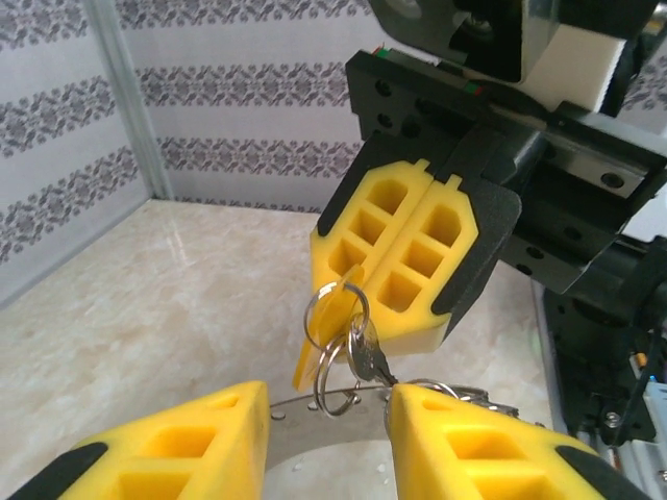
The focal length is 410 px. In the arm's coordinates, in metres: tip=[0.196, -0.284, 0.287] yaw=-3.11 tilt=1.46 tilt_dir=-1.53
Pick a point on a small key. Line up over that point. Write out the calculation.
Small key: pixel (367, 359)
Spot straight below the gripper: below the picture
Error right in the picture ~ 0.010 m
Error up in the picture ~ 0.021 m
Picture right, in the arm's axes = (cos(yaw), sin(yaw)) = (cos(-3.11), sin(-3.11)) = (-1.000, -0.032)
Picture up, in the arm's axes = (-sin(yaw), cos(yaw)) = (0.032, -1.000)
Move = error right * picture right + error up * picture up = 0.010 * (-1.000, -0.032) + 0.021 * (0.032, -1.000) = (-0.009, -0.021) m
Goal = tip + move = (0.196, -0.284) + (-0.009, -0.021) = (0.187, -0.305) m
Length of the move = sqrt((-0.009)**2 + (-0.021)**2) = 0.023 m
Already lined up (within 0.02 m)? 0.023 >= 0.02, so no
